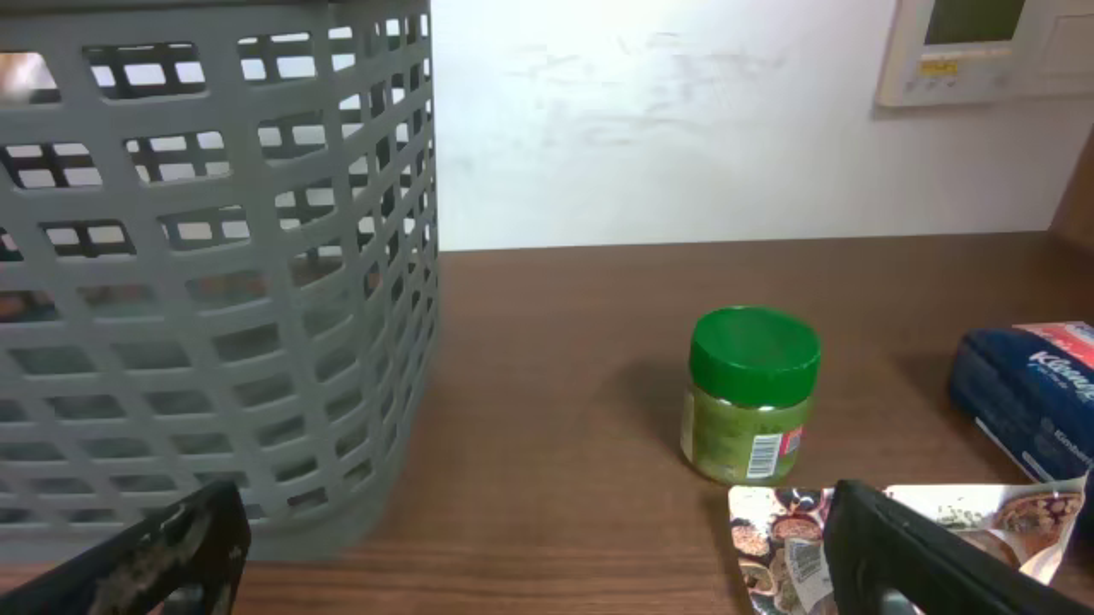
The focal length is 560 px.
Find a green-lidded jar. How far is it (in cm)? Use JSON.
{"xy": [754, 361], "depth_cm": 27.5}
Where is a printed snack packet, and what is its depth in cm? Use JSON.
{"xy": [1012, 520], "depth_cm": 22.4}
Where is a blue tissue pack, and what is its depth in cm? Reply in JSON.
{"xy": [1023, 366], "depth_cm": 31.3}
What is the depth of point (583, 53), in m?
0.524
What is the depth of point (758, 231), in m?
0.613
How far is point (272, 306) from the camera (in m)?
0.191
